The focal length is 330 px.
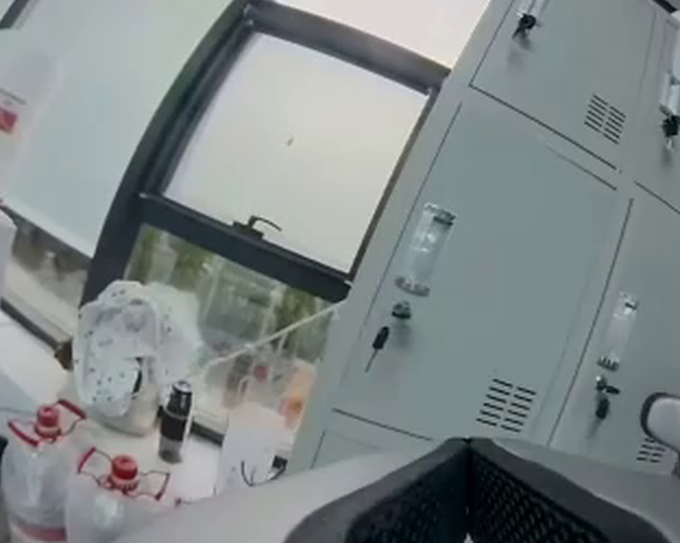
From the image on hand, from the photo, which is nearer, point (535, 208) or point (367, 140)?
point (535, 208)

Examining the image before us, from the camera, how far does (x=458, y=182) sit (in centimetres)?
37.9

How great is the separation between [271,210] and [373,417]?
0.91m

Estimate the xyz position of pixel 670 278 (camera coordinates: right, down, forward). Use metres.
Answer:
(0.486, 0.009, 0.327)

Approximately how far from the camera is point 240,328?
1.21m

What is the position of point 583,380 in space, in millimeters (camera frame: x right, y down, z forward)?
(313, 152, 342)

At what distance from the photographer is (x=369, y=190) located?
44.10 inches

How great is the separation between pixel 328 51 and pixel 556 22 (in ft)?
3.25

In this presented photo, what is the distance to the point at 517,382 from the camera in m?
0.36

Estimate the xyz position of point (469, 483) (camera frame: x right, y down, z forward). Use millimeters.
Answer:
(38, 71, 91)

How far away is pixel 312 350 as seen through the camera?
1211mm

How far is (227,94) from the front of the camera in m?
1.22

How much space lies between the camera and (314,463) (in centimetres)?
38.8

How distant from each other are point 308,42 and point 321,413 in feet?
4.32

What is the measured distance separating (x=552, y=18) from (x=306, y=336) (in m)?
1.14

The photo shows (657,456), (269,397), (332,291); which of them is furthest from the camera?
(269,397)

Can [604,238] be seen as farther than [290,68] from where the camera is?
No

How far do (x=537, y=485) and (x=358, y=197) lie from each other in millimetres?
1104

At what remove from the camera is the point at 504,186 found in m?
0.37

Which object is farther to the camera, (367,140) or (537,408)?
(367,140)

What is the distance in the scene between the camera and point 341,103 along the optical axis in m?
1.15

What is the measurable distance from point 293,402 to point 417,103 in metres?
1.20

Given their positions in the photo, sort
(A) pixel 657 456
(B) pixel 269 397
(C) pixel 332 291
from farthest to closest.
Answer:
(B) pixel 269 397, (C) pixel 332 291, (A) pixel 657 456
